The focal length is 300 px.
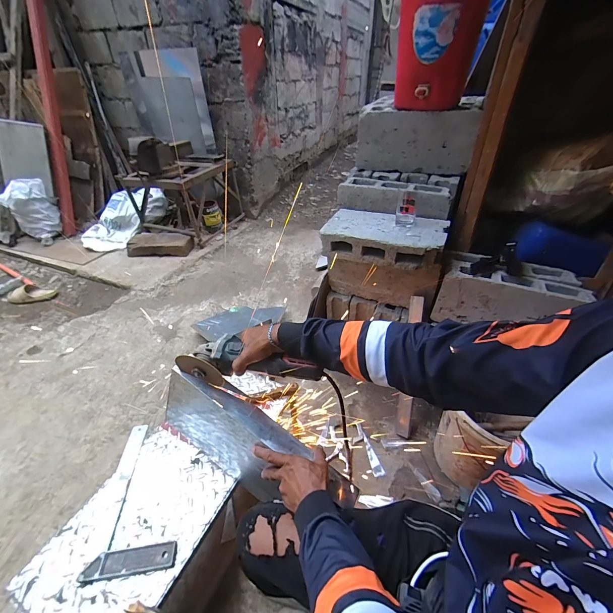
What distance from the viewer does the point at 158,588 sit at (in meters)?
0.585

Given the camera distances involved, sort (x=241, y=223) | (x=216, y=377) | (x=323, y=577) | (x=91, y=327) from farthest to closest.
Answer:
(x=241, y=223) → (x=91, y=327) → (x=216, y=377) → (x=323, y=577)

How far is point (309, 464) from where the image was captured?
0.536 m

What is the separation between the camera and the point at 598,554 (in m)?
0.174

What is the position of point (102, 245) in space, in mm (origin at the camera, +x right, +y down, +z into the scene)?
(-1625, -487, 2380)

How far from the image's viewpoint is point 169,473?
767 millimetres

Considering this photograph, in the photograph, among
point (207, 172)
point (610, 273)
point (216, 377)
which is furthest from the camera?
point (207, 172)

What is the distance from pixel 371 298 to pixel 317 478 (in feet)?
2.572

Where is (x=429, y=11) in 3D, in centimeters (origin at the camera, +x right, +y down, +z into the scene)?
(34.6, -82.8, 84.0)

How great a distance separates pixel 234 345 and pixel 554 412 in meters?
0.481

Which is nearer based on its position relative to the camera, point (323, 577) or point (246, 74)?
point (323, 577)

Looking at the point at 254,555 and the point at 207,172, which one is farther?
the point at 207,172

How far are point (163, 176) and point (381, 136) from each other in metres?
1.688

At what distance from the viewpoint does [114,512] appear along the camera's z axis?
0.698 meters

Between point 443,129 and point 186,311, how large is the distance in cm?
153.5

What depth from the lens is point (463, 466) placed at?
0.909 meters

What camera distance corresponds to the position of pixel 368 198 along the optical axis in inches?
43.70

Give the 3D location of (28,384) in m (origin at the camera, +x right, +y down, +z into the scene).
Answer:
(-1.283, 0.359, 1.381)

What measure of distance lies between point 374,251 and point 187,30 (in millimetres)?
2316

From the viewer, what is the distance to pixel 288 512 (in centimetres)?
50.8

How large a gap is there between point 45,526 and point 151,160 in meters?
2.042

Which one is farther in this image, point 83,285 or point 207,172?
point 207,172

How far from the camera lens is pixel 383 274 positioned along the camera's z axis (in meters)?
1.096
